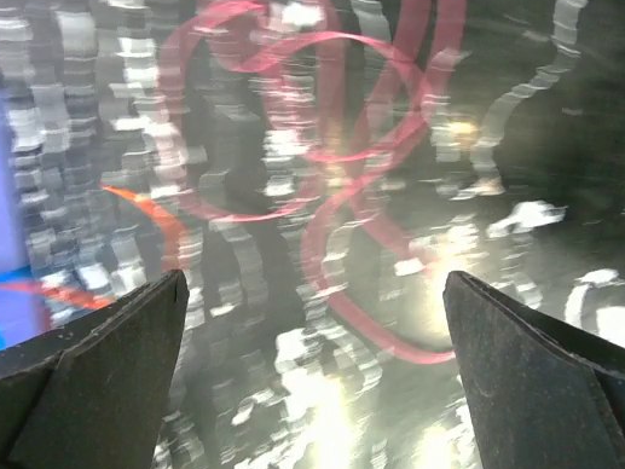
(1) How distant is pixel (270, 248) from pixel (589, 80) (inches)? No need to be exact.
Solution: 6 in
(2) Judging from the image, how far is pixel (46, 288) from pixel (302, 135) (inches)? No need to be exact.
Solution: 14 in
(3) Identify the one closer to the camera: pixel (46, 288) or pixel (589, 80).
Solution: Pixel (589, 80)
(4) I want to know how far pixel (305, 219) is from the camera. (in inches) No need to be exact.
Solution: 9 in
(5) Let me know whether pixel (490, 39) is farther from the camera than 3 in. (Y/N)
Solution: Y
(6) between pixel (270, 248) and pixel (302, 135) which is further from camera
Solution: Pixel (270, 248)
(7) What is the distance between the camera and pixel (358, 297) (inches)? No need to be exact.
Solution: 9 in
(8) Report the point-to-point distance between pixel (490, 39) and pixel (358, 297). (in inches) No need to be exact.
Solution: 5 in
